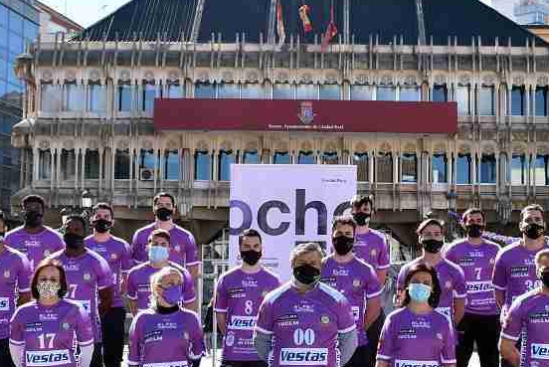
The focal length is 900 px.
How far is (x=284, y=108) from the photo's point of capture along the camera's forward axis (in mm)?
45558

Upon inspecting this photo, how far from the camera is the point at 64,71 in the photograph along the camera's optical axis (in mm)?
47936

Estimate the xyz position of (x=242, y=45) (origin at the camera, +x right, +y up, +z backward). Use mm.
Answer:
(-1645, 7136, -47416)

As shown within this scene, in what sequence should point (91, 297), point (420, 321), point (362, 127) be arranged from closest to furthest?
1. point (420, 321)
2. point (91, 297)
3. point (362, 127)

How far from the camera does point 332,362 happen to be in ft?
23.5

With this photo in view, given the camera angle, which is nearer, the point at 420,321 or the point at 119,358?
the point at 420,321

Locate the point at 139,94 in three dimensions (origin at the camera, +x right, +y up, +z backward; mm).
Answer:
(-6921, 4548, -47591)

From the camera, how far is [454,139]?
46.1m

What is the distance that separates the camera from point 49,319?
24.9 feet

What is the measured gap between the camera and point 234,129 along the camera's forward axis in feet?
149

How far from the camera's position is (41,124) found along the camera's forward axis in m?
47.4

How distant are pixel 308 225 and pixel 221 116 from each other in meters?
34.6

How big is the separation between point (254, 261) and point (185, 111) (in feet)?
123

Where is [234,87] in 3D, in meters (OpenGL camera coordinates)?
(-2.06, 4.99, -47.47)

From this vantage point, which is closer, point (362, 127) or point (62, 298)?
point (62, 298)

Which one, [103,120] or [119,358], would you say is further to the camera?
[103,120]

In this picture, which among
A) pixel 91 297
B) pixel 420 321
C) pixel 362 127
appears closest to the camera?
pixel 420 321

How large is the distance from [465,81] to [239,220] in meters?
37.5

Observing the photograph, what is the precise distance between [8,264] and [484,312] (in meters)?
4.75

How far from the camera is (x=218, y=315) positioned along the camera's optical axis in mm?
8552

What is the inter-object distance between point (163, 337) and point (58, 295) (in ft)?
3.23

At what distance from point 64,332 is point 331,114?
1512 inches

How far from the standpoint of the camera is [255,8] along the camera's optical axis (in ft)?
172
